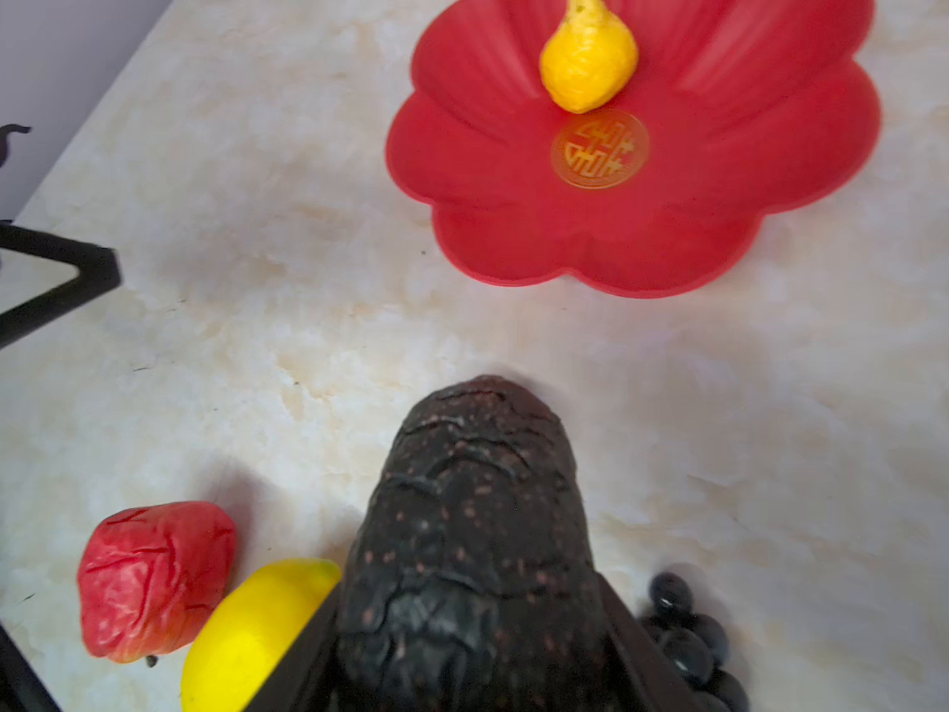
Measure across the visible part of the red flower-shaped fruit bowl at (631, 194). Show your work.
Real size ≈ 24.1 cm
Edge pixels: (386, 148), (872, 148)
Apparent size = 872 − 386 = 486 px
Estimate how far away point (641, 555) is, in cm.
20.4
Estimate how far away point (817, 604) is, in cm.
18.2
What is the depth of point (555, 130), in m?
0.288
